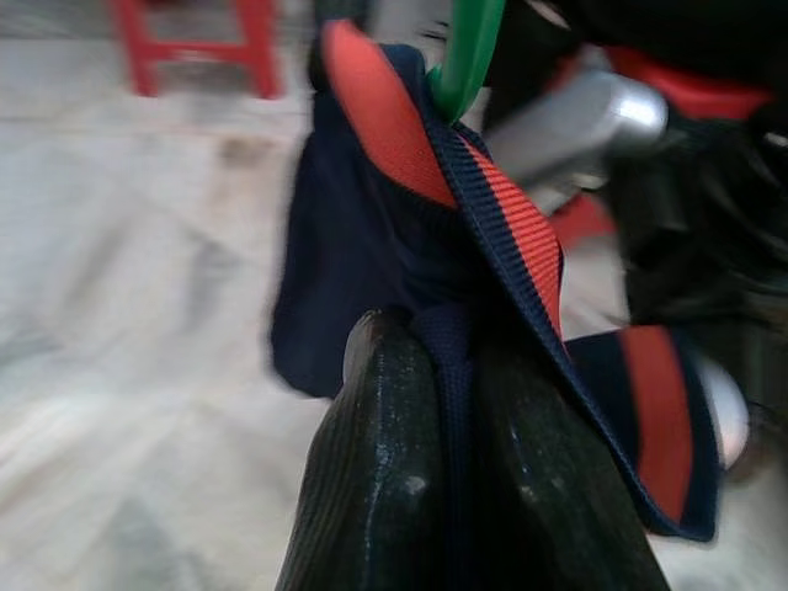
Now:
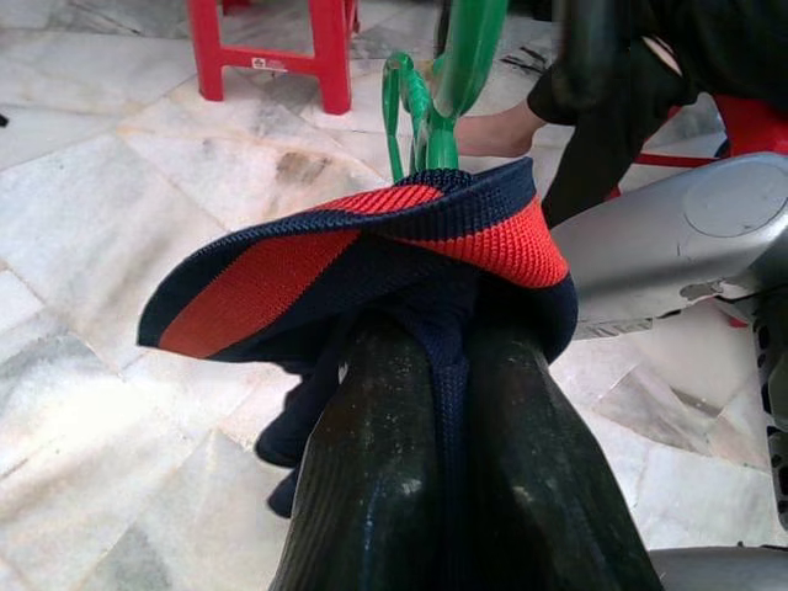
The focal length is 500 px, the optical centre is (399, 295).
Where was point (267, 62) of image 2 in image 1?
[199, 54]
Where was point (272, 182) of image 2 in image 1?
[217, 169]
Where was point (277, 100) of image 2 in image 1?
[211, 90]
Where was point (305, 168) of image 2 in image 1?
[247, 152]
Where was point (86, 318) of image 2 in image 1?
[53, 314]
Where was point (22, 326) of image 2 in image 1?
out of view
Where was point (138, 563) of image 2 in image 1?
[136, 530]
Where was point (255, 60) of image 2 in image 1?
[186, 53]
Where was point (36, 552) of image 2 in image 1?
[36, 534]
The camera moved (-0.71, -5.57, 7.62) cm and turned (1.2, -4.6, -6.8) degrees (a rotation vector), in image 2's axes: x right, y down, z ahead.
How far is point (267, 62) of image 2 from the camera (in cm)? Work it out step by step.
Same point in image 1: (199, 54)
Lens distortion: small
Corrected for the turn = (199, 54) rotated by (-1.2, 4.6, 6.8) degrees = (274, 54)
Parallax in y = 54 − 62 = -8 px, too small to triangulate
Depth ≈ 105.6 cm
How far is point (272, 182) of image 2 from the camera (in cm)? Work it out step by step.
Same point in image 1: (217, 169)
Lens distortion: small
Corrected for the turn = (217, 169) rotated by (-1.2, 4.6, 6.8) degrees = (277, 165)
Parallax in y = 165 − 182 = -17 px
Pixels from centre = 165 − 295 = -130 px
Depth = (focal length × move down − pixels from centre × move ahead) / parallax = (500 × (-5.57) − (-130) × 7.62) / (-17) = (-2785 − (-990.6)) / (-17) = -1794.4 / (-17) = 105.6 cm
